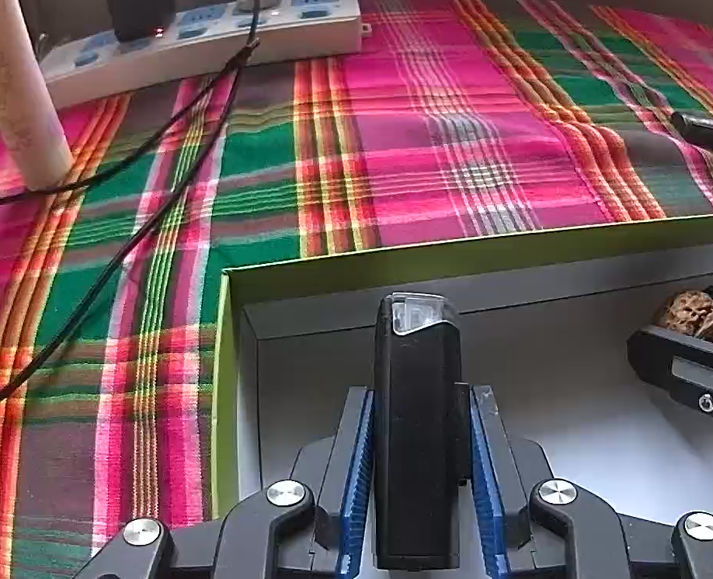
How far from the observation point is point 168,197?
0.203 metres

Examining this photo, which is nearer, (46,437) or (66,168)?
(46,437)

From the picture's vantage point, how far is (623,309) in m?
0.148

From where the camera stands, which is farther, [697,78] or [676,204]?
[697,78]

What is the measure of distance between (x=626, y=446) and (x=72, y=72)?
0.365 metres

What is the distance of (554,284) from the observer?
0.146m

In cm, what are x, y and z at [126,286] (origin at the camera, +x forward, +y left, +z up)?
(17.2, 9.0, 0.1)

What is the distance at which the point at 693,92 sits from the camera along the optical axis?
255 mm

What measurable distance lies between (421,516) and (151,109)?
26.8 cm

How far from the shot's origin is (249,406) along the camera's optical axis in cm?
12.8

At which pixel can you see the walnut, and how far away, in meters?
[690, 317], 0.119 meters

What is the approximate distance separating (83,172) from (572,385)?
0.250 meters

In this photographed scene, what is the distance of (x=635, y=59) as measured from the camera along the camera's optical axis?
282 mm

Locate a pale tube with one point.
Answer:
(11, 63)

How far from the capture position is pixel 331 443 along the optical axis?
0.320ft

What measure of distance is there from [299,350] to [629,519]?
10.5 cm

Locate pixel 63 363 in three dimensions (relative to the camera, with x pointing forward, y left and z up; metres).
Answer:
(0.151, 0.109, -0.027)

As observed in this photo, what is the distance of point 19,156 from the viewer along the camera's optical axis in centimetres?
20.0

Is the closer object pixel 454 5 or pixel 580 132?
pixel 580 132
